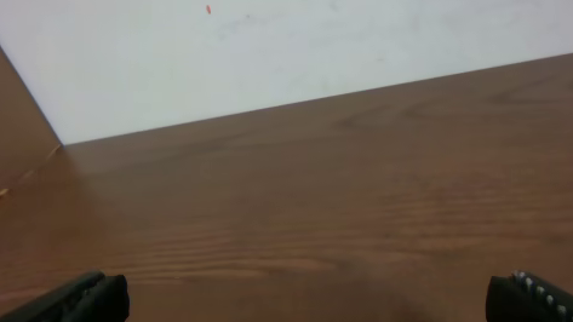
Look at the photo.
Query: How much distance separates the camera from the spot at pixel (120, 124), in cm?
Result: About 70.9 centimeters.
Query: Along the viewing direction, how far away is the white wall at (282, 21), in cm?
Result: About 57.5 centimeters.
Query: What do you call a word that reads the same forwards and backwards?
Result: A palindrome
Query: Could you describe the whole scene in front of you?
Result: I see a brown wood-grain surface that fills most of the view, with a plain white area behind it that has a small red mark near the top. The dark tips of my gripper show at the two lower corners, and another brown surface is at the left edge.
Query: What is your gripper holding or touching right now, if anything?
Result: Nothing that I can see
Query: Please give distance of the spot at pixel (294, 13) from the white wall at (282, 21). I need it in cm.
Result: About 2.1 centimeters.
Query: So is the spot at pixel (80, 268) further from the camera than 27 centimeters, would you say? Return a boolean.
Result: True
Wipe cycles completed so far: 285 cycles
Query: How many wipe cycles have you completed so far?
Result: 285 cycles
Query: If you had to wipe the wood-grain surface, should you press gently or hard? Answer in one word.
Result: Gently
